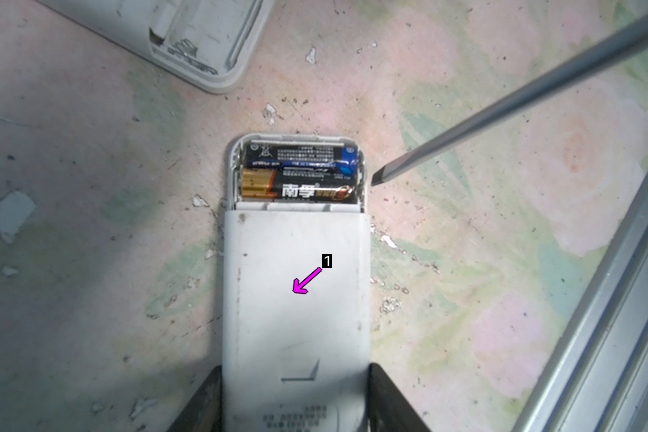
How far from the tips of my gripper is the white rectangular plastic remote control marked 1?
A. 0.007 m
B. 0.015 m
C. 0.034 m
C
